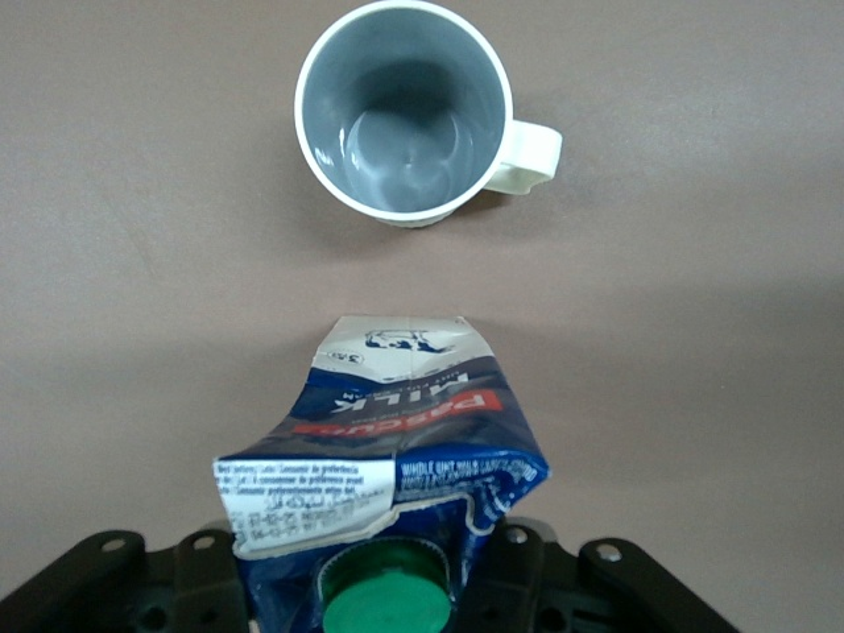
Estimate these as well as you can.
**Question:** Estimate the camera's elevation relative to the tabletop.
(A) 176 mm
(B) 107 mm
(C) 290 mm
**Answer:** (C)

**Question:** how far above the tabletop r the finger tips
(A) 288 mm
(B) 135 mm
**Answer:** (B)

